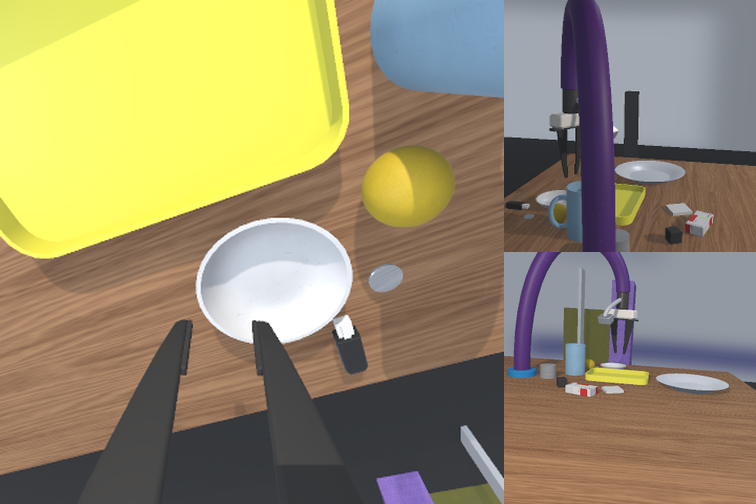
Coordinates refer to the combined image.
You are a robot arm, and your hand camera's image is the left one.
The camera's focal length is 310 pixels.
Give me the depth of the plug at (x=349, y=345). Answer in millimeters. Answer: 243
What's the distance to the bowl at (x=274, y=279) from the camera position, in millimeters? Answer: 219
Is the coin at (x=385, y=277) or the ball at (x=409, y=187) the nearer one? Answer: ball
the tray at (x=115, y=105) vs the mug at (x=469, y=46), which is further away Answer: tray
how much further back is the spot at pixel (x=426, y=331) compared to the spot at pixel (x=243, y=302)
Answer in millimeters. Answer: 36
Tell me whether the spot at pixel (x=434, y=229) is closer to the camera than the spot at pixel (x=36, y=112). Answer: No.
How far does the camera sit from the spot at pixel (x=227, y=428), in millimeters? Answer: 1840
